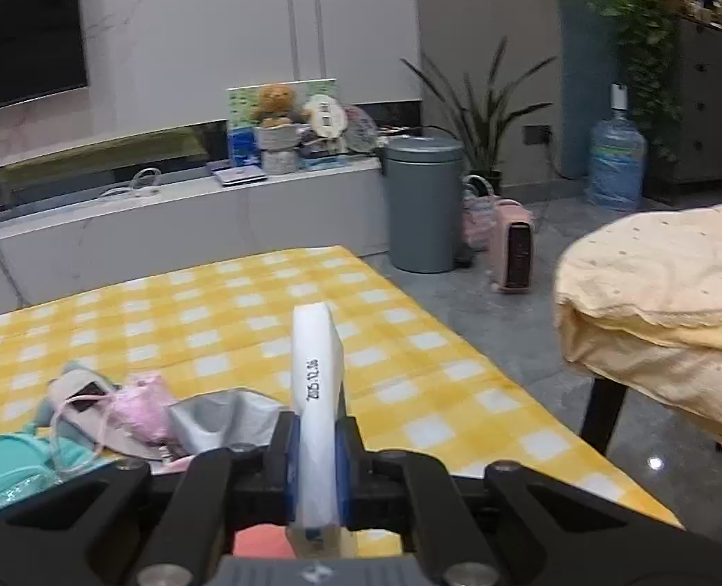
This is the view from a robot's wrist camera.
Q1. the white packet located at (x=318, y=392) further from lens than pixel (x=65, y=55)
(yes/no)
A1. No

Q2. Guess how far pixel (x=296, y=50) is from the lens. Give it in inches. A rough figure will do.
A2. 64 in

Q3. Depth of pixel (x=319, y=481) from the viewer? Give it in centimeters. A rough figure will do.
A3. 11 cm

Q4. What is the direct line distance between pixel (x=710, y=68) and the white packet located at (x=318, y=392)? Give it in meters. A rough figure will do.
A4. 2.92 m

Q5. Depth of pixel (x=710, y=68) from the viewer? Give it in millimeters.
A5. 2066 mm

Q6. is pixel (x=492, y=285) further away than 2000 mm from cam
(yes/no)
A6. No

